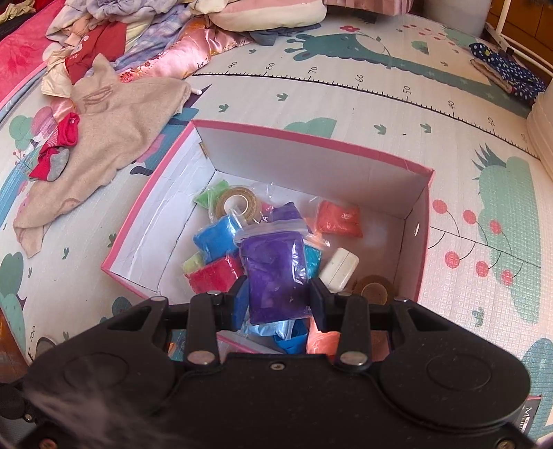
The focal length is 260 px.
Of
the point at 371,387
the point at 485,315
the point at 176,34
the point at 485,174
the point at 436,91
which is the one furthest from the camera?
the point at 176,34

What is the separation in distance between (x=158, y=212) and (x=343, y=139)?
0.948ft

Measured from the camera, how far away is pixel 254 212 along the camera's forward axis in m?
0.288

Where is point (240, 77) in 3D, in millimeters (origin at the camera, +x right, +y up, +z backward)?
(-85, 326, -503)

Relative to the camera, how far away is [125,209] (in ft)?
1.246

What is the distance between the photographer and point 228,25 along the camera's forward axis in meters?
0.513

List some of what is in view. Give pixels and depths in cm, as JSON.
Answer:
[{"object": "purple bag", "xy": [274, 272], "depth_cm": 13.8}, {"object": "pink box", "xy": [321, 143], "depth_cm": 24.8}]

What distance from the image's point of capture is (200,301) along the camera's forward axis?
0.294ft

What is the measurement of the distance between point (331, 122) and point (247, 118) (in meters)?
0.148

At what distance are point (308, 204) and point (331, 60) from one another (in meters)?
0.404

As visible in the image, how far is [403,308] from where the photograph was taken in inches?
3.19

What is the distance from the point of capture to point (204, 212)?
1.126 feet

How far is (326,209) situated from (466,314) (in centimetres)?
22.6

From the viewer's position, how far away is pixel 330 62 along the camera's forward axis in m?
0.491

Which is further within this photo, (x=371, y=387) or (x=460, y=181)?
(x=460, y=181)

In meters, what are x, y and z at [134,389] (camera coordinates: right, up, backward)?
(-0.031, -0.036, -0.041)

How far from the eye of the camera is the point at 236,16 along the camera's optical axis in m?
0.479

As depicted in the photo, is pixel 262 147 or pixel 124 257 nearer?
pixel 124 257
